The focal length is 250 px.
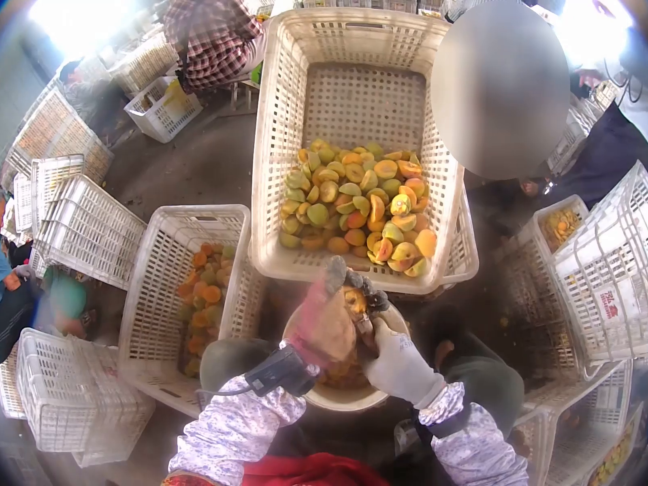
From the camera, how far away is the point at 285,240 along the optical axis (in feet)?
1.82

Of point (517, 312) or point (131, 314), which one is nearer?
point (131, 314)

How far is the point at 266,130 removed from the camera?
0.40 m

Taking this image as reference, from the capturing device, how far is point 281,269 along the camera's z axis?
18.57 inches

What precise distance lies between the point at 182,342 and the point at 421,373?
0.84 meters

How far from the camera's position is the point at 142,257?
0.57 meters

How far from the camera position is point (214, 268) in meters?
0.78

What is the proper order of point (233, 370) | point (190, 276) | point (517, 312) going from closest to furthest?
point (233, 370), point (517, 312), point (190, 276)

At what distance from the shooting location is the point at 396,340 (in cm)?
26.7

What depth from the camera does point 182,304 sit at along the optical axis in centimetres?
73.7

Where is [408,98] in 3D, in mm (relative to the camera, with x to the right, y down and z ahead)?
(219, -383, 547)

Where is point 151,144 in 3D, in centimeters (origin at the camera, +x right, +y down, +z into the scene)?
(-106.2, -62.5, 118.8)

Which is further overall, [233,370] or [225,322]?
[225,322]

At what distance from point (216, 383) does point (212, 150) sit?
1.08 meters

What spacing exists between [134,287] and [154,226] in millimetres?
188

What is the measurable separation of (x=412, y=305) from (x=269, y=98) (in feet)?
2.22

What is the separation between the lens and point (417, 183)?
500 millimetres

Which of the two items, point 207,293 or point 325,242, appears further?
point 207,293

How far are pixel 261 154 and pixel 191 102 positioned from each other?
1.20 meters

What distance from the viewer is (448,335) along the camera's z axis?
2.041 ft

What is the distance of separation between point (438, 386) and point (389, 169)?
0.43 meters

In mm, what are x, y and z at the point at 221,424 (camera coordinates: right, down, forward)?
(-125, 214, 221)

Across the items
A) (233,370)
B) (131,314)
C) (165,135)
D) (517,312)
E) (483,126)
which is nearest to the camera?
(233,370)
